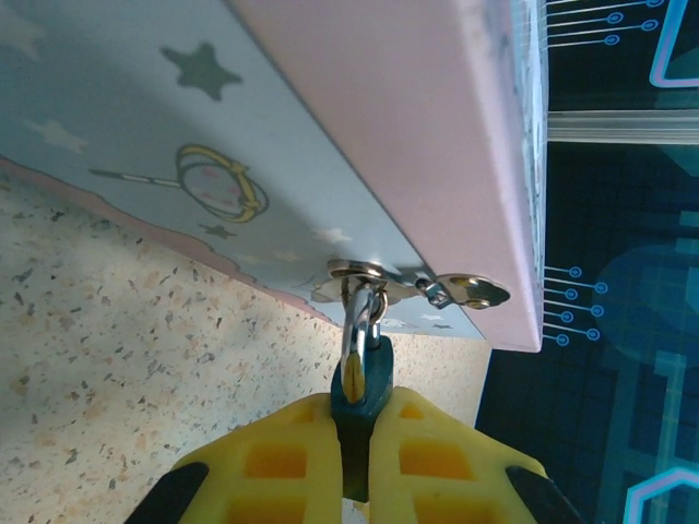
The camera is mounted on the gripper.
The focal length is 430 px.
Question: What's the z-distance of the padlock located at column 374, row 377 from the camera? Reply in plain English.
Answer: The estimated depth of the padlock located at column 374, row 377 from the camera is 8.5 centimetres.

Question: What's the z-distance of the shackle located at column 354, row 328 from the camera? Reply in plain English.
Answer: The estimated depth of the shackle located at column 354, row 328 from the camera is 8.0 centimetres.

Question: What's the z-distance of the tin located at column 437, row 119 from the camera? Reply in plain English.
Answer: The estimated depth of the tin located at column 437, row 119 from the camera is 4.7 centimetres.

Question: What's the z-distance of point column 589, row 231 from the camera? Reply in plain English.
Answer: The estimated depth of point column 589, row 231 from the camera is 68.5 centimetres.

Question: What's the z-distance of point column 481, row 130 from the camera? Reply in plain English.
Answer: The estimated depth of point column 481, row 130 from the camera is 4.7 centimetres.

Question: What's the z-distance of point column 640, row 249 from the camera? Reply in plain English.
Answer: The estimated depth of point column 640, row 249 from the camera is 64.5 centimetres.

